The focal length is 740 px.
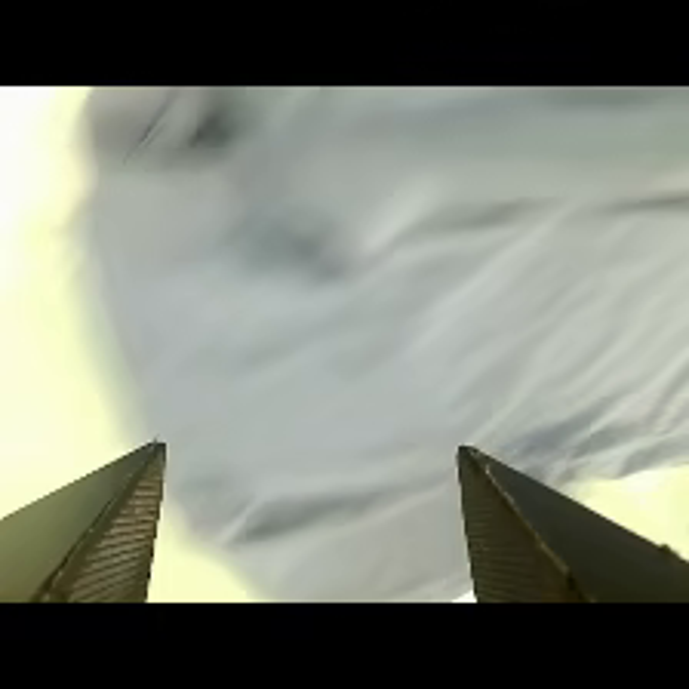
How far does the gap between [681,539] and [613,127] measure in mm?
416

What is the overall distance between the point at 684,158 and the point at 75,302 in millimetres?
236

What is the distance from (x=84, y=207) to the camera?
0.20 meters

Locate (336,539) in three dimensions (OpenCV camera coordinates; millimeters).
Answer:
(8, 89, 360)

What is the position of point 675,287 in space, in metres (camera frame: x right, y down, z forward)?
(0.165, -0.032, 0.345)

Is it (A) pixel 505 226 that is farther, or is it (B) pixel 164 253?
(A) pixel 505 226

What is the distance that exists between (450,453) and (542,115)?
0.17 metres

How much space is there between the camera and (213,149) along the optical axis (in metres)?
0.21

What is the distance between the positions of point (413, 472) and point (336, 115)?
0.19 metres

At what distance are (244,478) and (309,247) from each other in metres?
0.11

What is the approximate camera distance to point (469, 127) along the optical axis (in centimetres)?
23.8

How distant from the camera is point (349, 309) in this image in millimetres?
266

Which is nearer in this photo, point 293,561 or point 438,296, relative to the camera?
point 438,296

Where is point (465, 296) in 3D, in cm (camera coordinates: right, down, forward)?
(5.6, -2.3, 28.8)

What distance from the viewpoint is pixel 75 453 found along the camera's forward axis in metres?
0.25

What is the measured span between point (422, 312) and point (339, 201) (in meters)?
0.07

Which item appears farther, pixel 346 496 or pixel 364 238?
pixel 346 496

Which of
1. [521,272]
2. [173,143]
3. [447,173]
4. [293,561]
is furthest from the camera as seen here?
[293,561]

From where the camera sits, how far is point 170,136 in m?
0.20

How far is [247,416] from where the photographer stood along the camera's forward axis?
280mm

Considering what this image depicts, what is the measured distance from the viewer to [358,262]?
10.01 inches

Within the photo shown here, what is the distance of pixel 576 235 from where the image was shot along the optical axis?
0.29m

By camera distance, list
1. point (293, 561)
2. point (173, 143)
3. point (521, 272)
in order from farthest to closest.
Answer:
point (293, 561) → point (521, 272) → point (173, 143)
